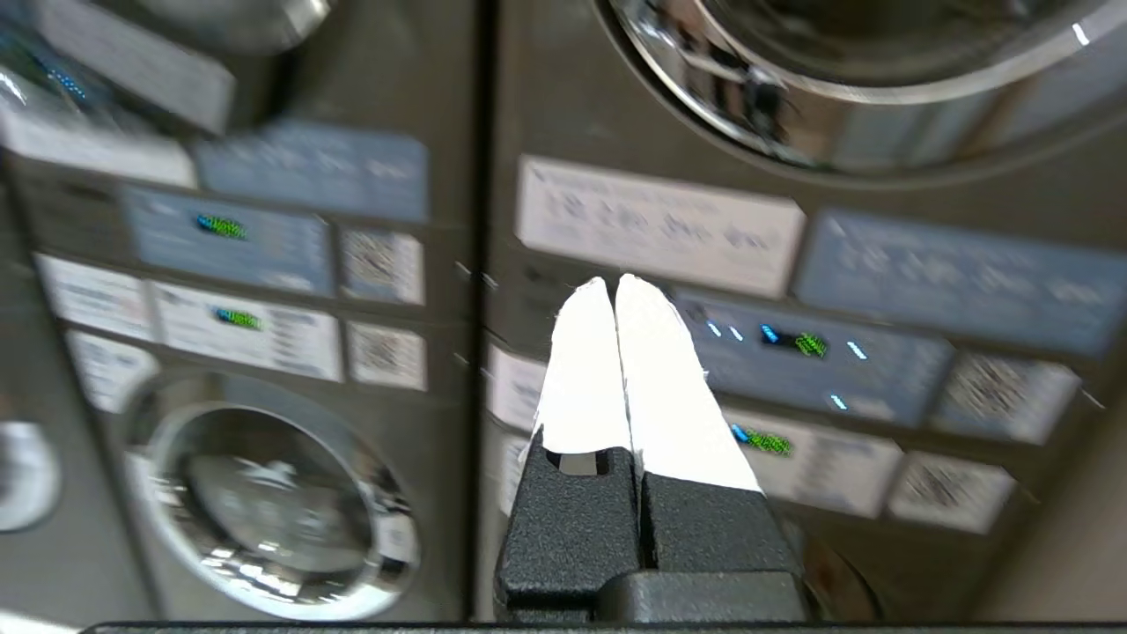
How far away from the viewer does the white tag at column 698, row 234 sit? About 56.7 centimeters.
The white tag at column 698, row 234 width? About 9.5 centimeters.
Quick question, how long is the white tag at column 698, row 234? About 28.5 centimeters.
